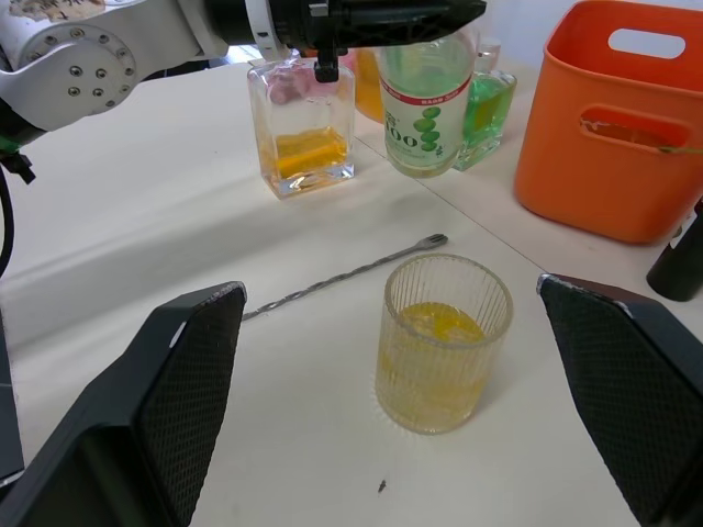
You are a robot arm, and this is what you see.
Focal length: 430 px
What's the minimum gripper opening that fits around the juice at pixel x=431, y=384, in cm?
approx. 6.6 centimetres

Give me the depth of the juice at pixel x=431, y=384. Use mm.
approx. 233 millimetres

